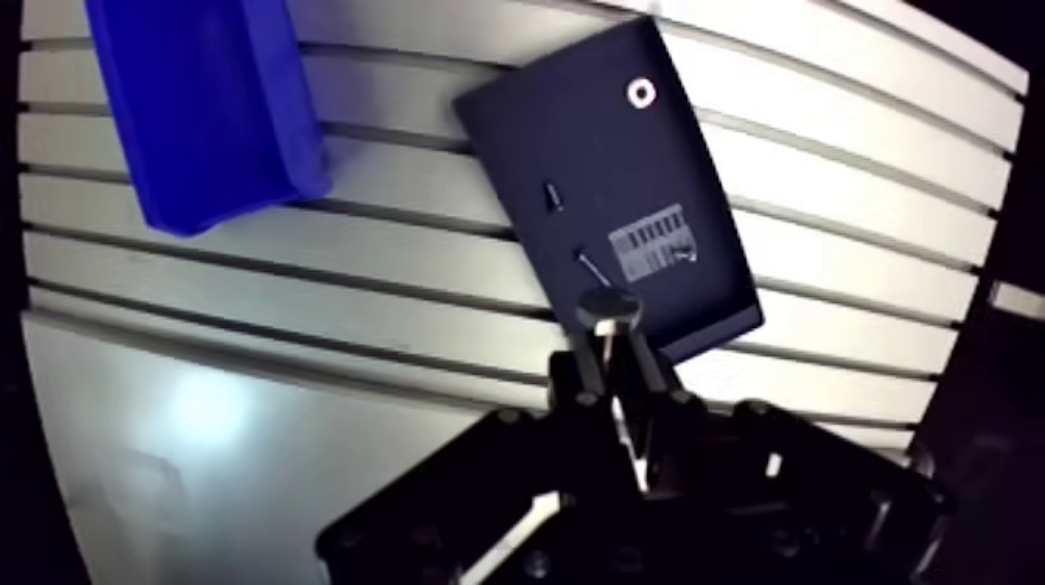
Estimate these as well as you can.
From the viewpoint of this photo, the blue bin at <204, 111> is 347 mm away.
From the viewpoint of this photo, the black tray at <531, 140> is 350 mm away.
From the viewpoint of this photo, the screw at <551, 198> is 358 mm away.
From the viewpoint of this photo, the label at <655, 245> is 372 mm away.
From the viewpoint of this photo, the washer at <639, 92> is 339 mm away.
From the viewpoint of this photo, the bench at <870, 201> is 363 mm away.
